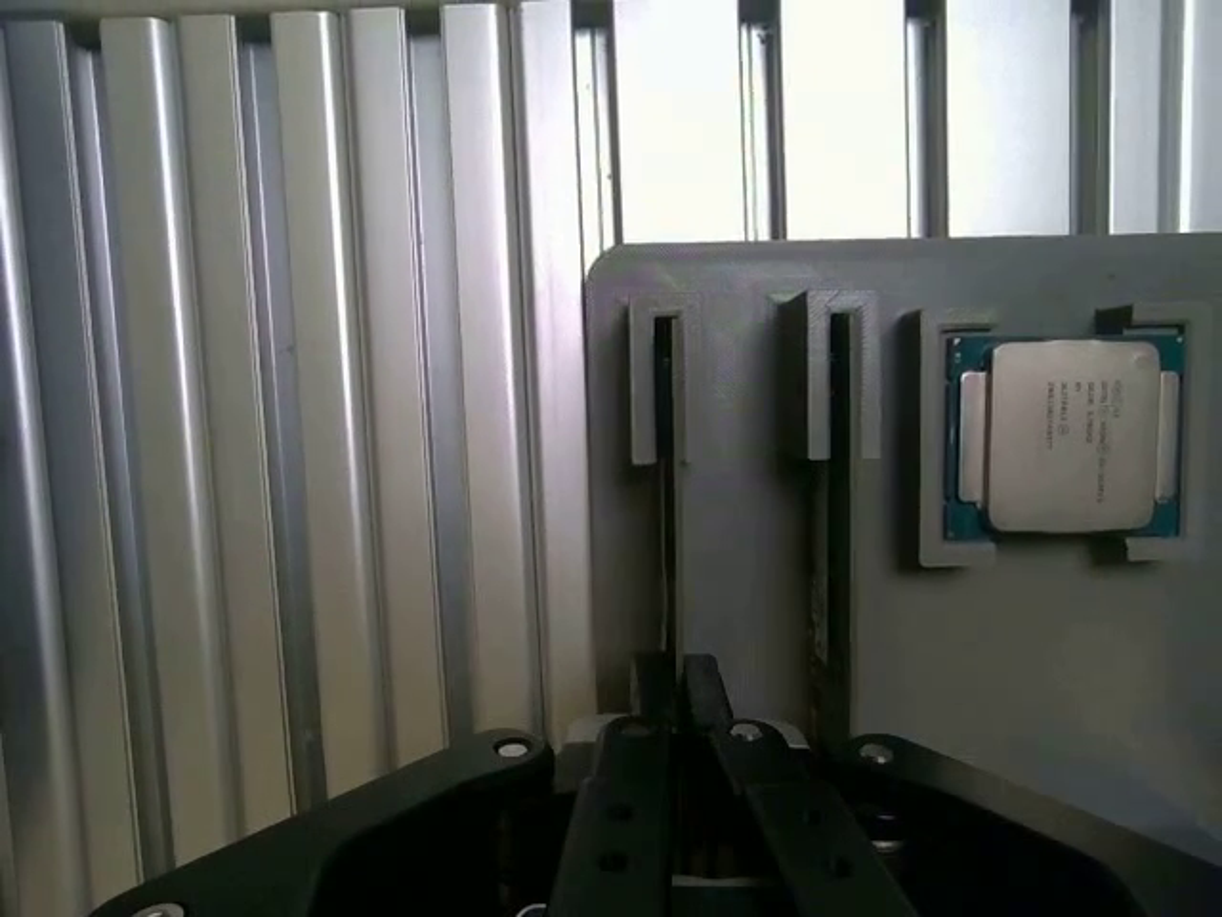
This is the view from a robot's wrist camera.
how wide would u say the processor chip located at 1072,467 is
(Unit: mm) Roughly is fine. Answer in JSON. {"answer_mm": 37}
